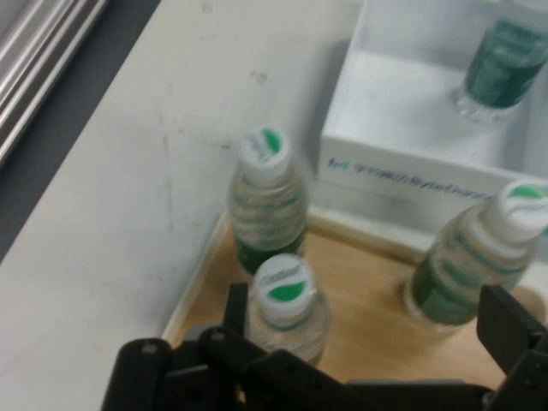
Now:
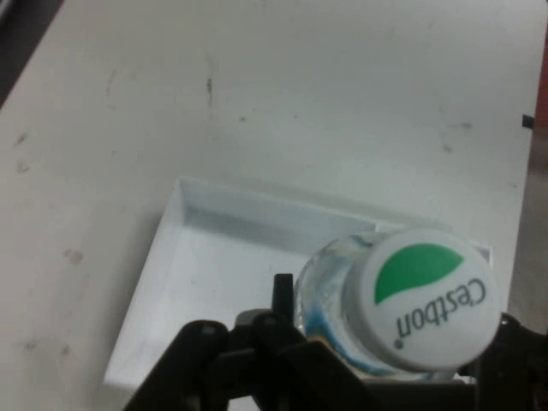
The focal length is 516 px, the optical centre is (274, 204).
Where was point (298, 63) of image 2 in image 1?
out of view
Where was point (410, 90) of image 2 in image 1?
out of view
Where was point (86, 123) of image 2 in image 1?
out of view
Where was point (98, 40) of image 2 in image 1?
out of view
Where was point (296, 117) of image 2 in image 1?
out of view
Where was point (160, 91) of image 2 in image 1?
out of view
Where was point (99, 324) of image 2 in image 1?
[288, 128]
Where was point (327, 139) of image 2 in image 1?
out of view
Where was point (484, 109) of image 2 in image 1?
out of view
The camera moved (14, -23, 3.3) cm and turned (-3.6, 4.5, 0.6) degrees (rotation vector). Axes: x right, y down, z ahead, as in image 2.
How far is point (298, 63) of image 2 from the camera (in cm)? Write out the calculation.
Same point in image 1: out of view, so can't triangulate
Estimated depth ≈ 63.0 cm
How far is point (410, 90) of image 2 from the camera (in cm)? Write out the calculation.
Same point in image 1: out of view, so can't triangulate
Estimated depth ≈ 62.1 cm
